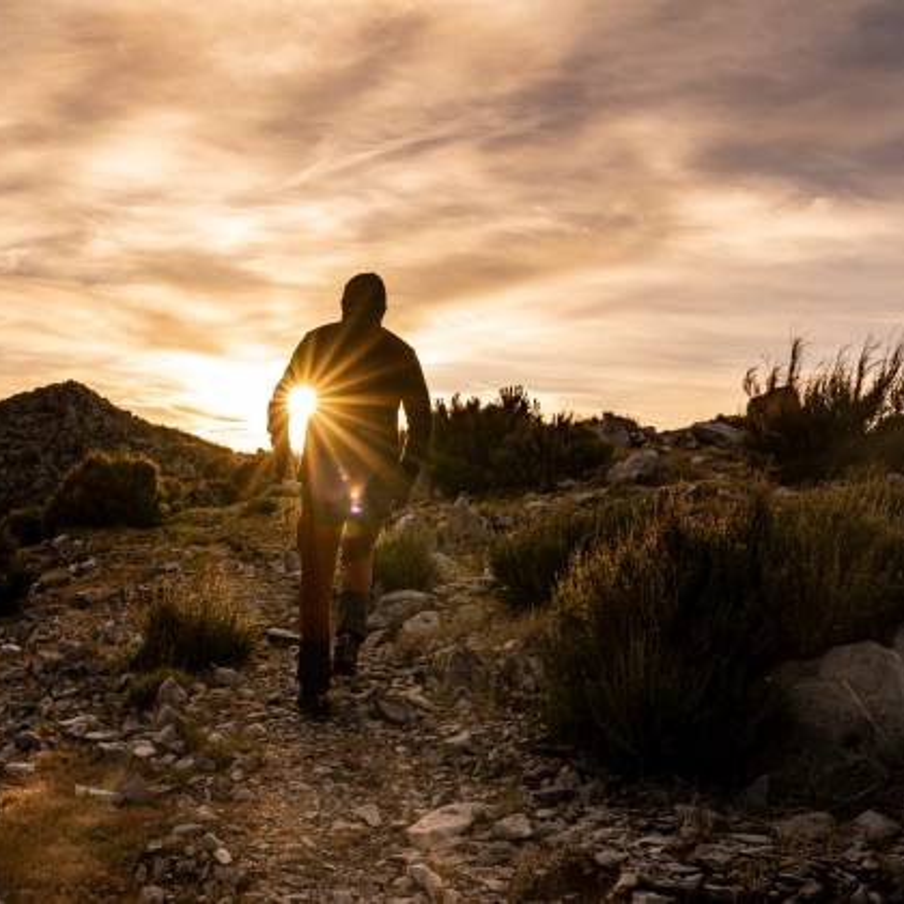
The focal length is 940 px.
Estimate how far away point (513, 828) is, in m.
4.676
